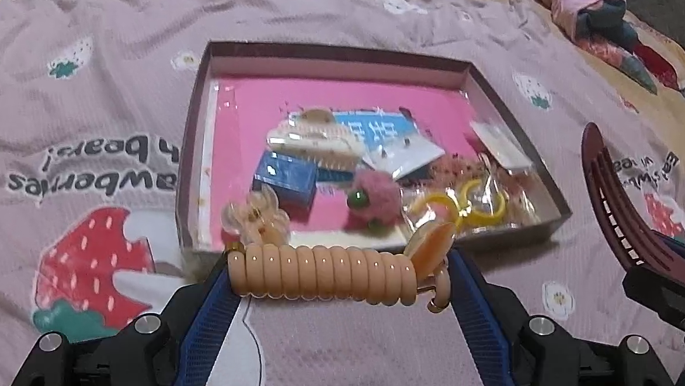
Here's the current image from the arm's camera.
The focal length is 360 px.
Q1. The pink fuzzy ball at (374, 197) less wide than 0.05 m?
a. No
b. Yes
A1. b

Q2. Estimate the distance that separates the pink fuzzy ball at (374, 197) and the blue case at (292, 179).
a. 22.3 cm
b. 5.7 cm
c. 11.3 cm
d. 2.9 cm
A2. b

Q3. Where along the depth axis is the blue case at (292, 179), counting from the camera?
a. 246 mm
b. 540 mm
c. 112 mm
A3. a

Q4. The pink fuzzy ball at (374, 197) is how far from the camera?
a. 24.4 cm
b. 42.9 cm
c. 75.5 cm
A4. a

